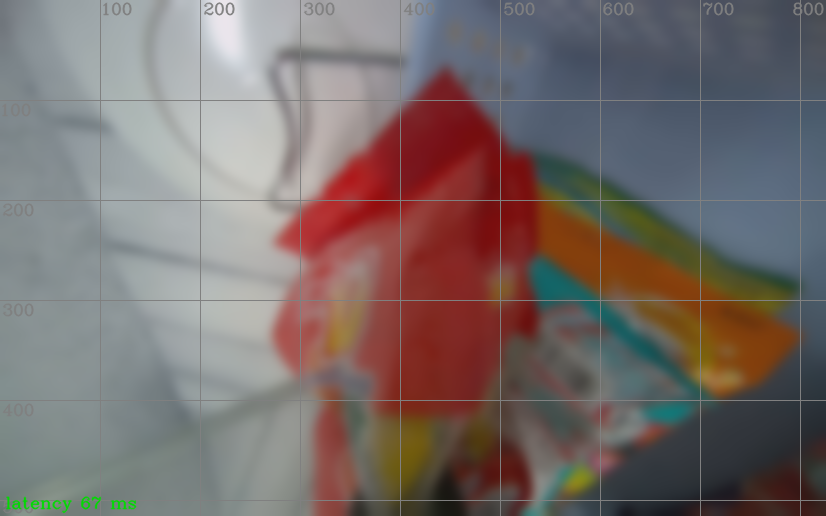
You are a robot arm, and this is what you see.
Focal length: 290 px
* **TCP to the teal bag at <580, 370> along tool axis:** 3.3cm
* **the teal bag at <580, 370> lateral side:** right
